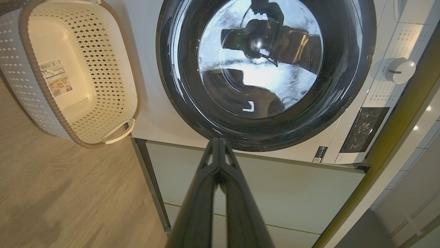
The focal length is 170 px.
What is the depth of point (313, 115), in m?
0.420
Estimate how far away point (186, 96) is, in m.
0.457
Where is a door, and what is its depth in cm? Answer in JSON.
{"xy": [178, 85], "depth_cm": 44.8}
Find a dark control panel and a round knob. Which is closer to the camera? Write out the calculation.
Dark control panel: pixel (364, 129), depth ≈ 43.6 cm
Round knob: pixel (398, 71), depth ≈ 34.5 cm
Depths: 34.5 < 43.6
Closer to the camera: round knob
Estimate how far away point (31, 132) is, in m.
0.353
